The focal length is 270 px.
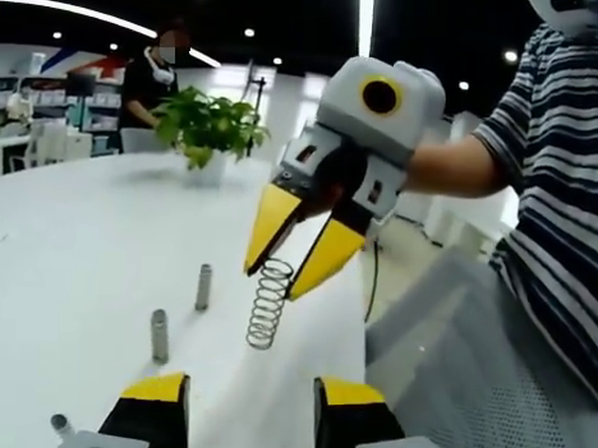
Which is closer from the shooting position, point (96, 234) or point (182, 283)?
point (182, 283)

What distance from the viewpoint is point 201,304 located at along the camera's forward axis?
11.28 inches

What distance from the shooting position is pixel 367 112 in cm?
17.2

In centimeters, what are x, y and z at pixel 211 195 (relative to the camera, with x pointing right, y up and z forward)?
(-25.4, 8.6, 76.2)

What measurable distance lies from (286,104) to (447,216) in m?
3.41

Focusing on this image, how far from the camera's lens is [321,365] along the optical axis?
0.840ft

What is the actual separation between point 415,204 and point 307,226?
15.845 feet

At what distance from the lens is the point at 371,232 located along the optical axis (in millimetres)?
156

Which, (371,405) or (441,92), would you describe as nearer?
(371,405)

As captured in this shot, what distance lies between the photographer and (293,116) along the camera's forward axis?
15.086 ft

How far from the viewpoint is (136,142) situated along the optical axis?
4.068 feet

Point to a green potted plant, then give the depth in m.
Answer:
[208,126], 0.784 m

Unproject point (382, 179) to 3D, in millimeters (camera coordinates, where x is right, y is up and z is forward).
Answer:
(58, 31, 179)

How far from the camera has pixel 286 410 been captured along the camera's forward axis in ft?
0.63

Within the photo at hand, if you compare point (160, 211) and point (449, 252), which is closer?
point (449, 252)

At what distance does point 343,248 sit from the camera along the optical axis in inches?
5.23

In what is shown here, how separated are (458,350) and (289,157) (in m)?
0.25

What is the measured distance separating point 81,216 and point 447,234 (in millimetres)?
4668
